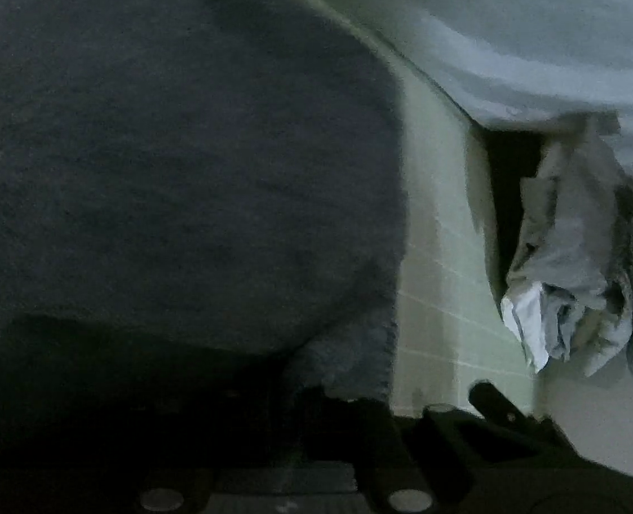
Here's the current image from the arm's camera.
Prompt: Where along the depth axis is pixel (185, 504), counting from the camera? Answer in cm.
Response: Around 5.4 centimeters

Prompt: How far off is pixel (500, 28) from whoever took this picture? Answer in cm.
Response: Around 35.5 centimeters

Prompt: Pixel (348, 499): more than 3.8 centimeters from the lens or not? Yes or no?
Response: Yes

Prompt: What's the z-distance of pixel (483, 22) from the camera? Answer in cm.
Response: Around 35.3 centimeters

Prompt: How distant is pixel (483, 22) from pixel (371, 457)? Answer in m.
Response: Around 0.426 meters

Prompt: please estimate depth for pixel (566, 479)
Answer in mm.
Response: Around 56 millimeters

